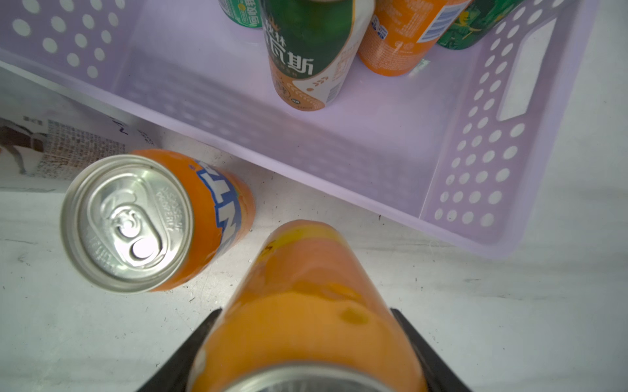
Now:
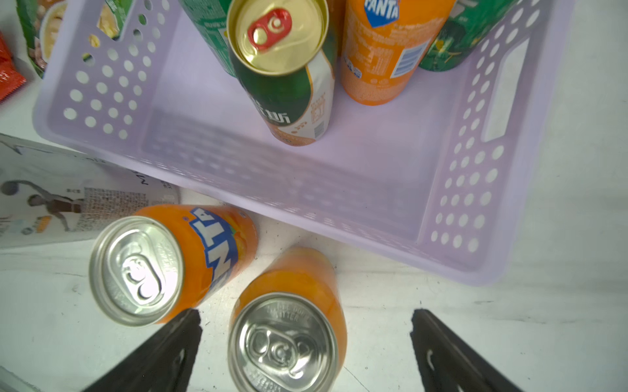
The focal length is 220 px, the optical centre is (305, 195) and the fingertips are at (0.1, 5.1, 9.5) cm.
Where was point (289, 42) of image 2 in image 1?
out of view
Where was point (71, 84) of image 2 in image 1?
out of view
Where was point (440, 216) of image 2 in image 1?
[446, 195]
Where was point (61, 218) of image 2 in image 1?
[15, 155]
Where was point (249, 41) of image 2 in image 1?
out of view
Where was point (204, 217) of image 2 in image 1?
[209, 170]
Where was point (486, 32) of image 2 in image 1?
[507, 12]
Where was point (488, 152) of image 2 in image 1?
[505, 130]
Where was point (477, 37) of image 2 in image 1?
[499, 15]
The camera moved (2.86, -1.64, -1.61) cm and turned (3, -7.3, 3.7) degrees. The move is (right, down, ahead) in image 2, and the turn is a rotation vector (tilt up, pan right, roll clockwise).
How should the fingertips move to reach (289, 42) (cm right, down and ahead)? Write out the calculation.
Match in image 1: out of view, so can't triangulate
Depth ~ 11.6 cm
Right of the camera ~ -0.9 cm
Down from the camera ~ -7.5 cm
From the fingertips = (right, down, depth) - fingertips = (-0.9, -7.5, 11.6) - (0.1, 5.1, 9.5) = (-1.0, -12.6, 2.1) cm
Would the fingertips close on that exact spot? no
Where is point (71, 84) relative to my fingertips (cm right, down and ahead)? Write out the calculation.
Match in image 1: out of view, so can't triangulate
Depth ~ 17.7 cm
Right of the camera ~ -18.9 cm
Down from the camera ~ -8.4 cm
From the fingertips = (right, down, depth) - fingertips = (-18.9, -8.4, 17.7) - (0.1, 5.1, 9.5) = (-19.0, -13.5, 8.2) cm
Would the fingertips close on that exact spot? no
